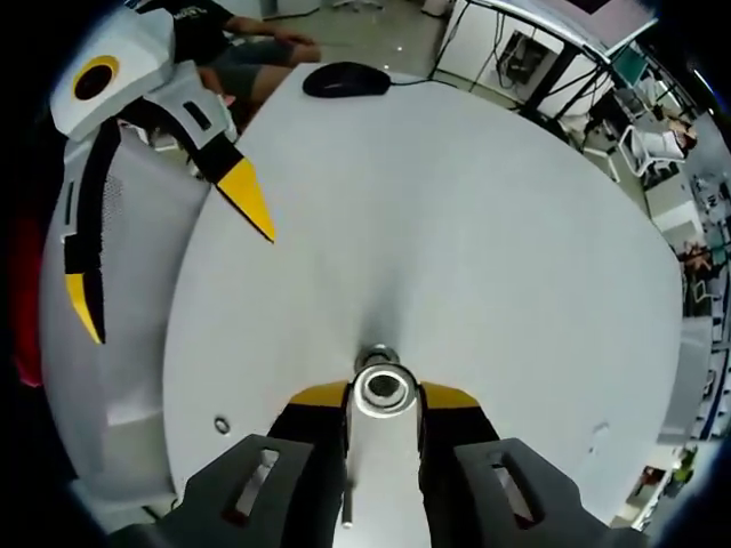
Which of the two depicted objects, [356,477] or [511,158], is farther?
[511,158]

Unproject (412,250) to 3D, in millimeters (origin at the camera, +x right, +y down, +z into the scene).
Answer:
(33, -25, 210)

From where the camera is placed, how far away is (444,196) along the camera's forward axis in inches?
8.74

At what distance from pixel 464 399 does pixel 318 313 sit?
0.140 metres

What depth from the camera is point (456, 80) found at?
127.4cm

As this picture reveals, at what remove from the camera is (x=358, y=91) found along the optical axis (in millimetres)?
232

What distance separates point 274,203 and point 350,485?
0.282 meters

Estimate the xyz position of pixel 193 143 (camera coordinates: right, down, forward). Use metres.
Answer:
(-0.094, -0.070, 0.083)

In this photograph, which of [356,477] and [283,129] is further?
[283,129]

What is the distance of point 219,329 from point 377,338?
0.145 m

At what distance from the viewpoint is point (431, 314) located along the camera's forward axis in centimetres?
20.2

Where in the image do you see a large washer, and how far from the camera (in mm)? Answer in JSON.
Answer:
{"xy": [383, 389], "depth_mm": 124}

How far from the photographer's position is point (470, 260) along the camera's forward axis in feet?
0.697

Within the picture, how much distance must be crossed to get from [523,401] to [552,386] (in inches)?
1.75

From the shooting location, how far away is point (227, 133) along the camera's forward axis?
0.307 feet

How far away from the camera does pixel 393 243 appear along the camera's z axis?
0.210 meters

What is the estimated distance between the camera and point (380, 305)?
0.201 metres

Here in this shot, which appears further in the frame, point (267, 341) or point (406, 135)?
point (406, 135)
